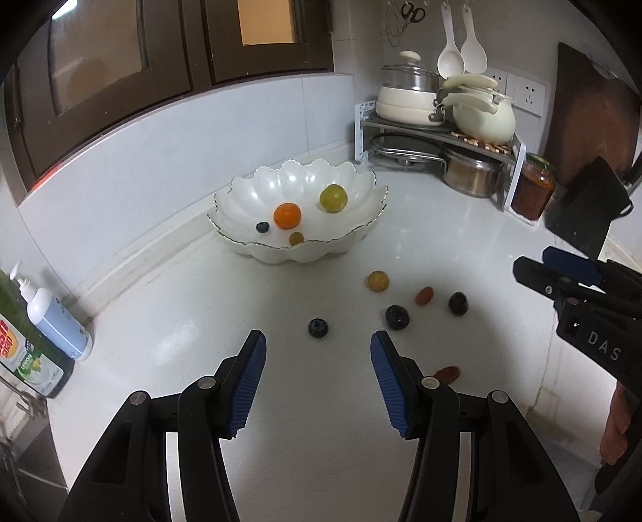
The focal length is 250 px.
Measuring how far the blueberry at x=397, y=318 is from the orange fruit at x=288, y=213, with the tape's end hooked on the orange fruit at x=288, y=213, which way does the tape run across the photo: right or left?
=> right
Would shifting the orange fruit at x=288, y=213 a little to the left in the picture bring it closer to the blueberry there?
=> no
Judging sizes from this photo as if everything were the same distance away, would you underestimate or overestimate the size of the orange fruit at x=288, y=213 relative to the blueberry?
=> underestimate
